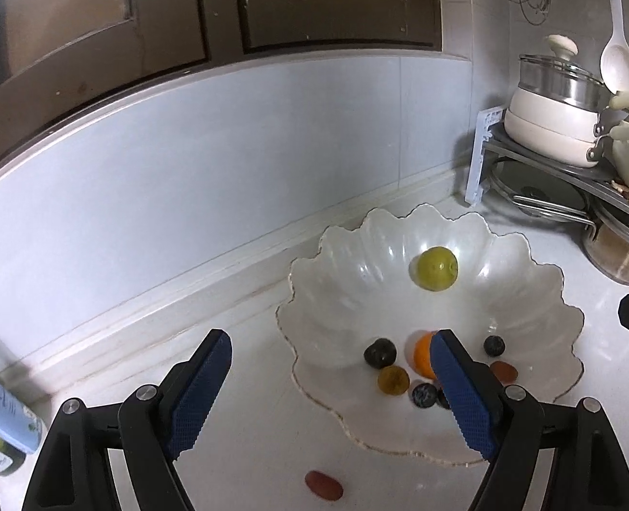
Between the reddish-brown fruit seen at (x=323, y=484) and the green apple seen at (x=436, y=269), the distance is 9.2 in.
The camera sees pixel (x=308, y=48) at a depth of 11.8 in.
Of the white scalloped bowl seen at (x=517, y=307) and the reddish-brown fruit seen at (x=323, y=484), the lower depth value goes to the reddish-brown fruit.
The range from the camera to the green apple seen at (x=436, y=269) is 11.5 in.
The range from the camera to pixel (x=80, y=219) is 8.2 in.
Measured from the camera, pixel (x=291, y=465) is 7.8 in away.
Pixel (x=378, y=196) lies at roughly 16.1 in from the camera.
